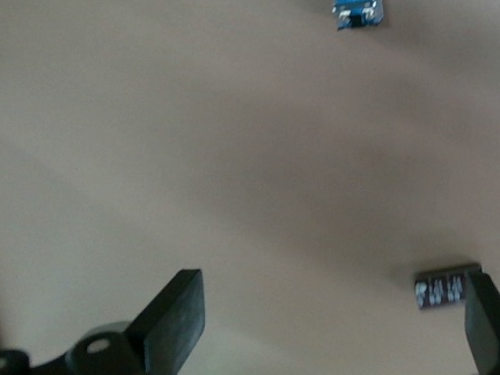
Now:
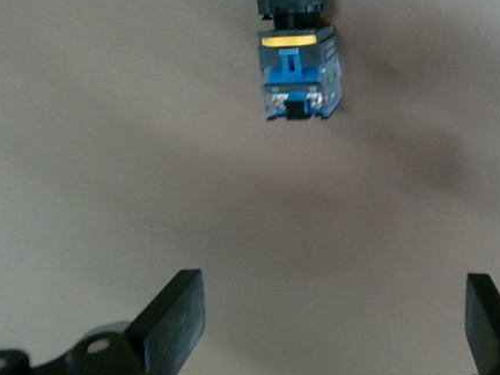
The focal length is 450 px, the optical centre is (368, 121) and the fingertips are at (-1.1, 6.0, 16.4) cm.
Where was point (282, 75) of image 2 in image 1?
out of view
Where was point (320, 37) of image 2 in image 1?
out of view
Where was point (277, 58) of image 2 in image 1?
out of view
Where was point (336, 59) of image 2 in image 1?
out of view
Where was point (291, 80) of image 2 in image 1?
[352, 0]
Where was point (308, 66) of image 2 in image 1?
out of view
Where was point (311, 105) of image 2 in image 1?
[366, 17]
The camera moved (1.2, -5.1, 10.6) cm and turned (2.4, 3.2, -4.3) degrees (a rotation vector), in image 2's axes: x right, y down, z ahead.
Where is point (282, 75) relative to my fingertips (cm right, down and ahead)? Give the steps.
In image 1: out of view, so can't triangulate
Depth ≈ 19.8 cm
Right of the camera = (x - centre x) * depth / focal length = (282 - 368) * 19.8 / 450 = -3.8 cm
Down from the camera = (y - centre y) * depth / focal length = (75 - 121) * 19.8 / 450 = -2.0 cm
From the fingertips = (right, down, depth) - fingertips = (-3.8, -2.0, 19.8) - (-1.1, 6.0, 16.4) = (-2.7, -8.0, 3.4) cm
Between the fingers? no
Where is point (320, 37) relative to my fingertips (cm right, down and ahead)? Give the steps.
In image 1: out of view, so can't triangulate
Depth ≈ 19.3 cm
Right of the camera = (x - centre x) * depth / focal length = (320 - 368) * 19.3 / 450 = -2.1 cm
Down from the camera = (y - centre y) * depth / focal length = (37 - 121) * 19.3 / 450 = -3.6 cm
From the fingertips = (right, down, depth) - fingertips = (-2.1, -3.6, 19.3) - (-1.1, 6.0, 16.4) = (-1.0, -9.6, 2.9) cm
Between the fingers? no
